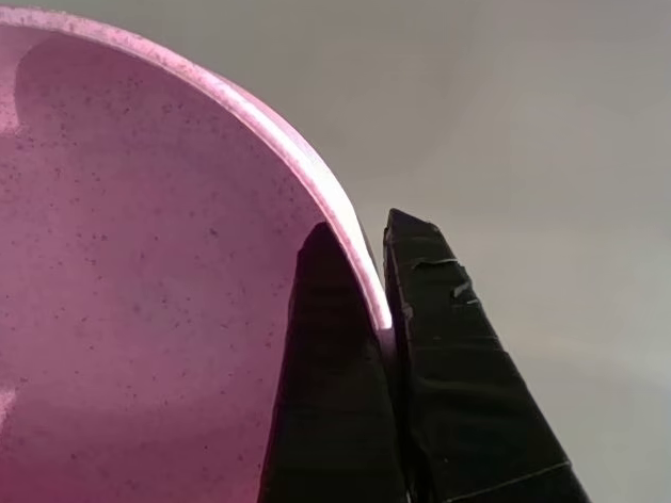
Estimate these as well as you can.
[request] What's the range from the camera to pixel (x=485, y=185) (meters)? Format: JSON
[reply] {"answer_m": 0.253}
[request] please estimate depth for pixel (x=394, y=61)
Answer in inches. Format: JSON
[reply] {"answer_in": 9.4}
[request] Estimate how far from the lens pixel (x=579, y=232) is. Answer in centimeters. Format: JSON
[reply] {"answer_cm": 25.2}
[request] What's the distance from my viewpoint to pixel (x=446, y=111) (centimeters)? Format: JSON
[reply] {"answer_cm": 24.3}
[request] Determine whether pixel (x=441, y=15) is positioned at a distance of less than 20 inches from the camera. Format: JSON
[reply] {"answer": true}
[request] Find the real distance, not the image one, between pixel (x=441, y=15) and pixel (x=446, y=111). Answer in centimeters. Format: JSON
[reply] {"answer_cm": 3.2}
